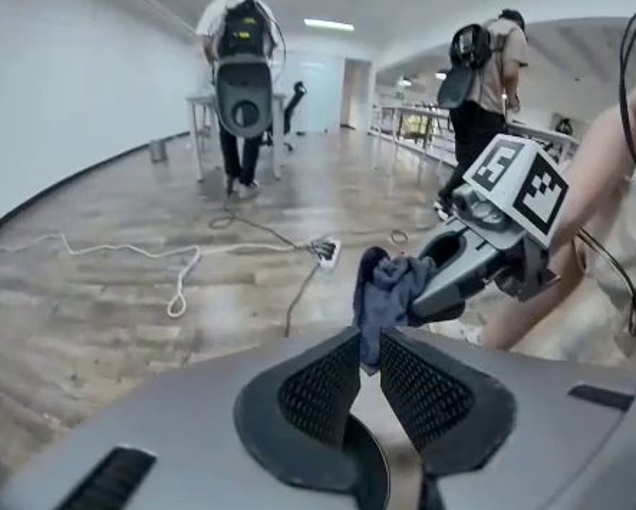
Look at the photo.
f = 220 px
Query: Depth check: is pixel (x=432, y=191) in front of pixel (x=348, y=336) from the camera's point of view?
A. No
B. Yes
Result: A
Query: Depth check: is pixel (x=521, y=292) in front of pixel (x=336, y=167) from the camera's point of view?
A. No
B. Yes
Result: B
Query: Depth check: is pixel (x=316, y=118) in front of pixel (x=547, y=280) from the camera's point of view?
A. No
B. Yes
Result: A
